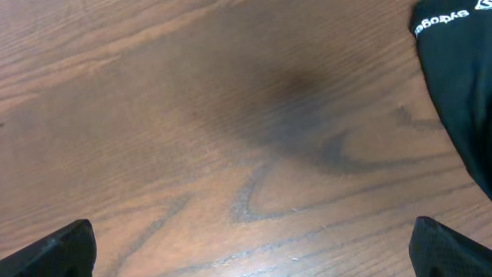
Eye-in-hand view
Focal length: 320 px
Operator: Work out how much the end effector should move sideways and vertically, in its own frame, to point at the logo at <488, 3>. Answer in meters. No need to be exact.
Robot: 0.21m to the right and 0.05m up
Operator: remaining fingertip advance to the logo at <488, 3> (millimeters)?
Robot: 224mm
